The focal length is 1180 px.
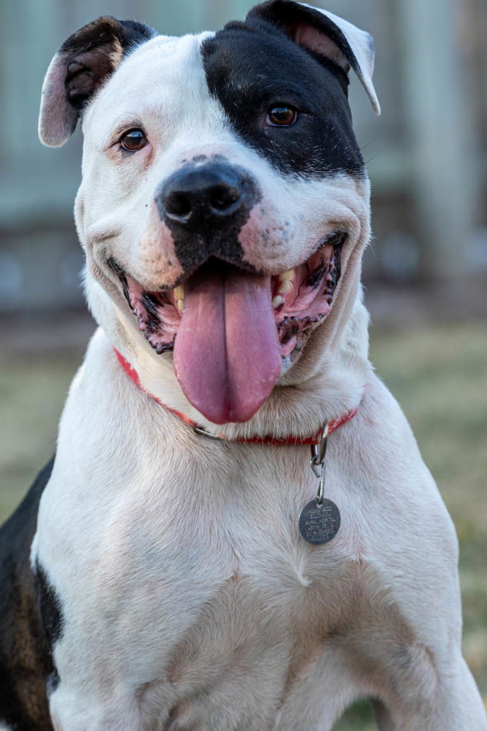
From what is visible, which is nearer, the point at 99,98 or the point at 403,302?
the point at 99,98

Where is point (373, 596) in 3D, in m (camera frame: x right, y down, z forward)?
(0.29, 0.52, 2.64)

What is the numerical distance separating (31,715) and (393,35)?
7.66 m

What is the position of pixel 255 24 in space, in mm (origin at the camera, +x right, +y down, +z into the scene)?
(30, -817, 2848)

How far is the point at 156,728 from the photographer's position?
8.54 ft

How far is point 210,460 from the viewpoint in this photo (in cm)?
266

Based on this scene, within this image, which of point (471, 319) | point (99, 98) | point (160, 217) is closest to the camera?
point (160, 217)

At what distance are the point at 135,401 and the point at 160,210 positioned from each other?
484 millimetres

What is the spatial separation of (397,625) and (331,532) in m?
0.28

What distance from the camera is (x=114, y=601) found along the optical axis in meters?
2.52

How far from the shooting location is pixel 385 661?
2.73m

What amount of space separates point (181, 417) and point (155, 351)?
0.18 metres

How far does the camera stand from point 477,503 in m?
5.64

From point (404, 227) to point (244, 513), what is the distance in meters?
7.35

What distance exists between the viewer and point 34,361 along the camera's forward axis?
9040mm

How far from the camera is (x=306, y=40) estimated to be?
292 centimetres

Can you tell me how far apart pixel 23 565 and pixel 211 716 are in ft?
1.99

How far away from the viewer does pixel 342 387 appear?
9.14ft

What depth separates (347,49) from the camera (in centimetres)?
286

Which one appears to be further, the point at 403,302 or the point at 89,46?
the point at 403,302

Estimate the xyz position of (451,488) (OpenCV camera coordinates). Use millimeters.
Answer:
(1038, 612, 5888)

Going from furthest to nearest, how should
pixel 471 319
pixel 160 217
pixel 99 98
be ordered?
pixel 471 319 → pixel 99 98 → pixel 160 217
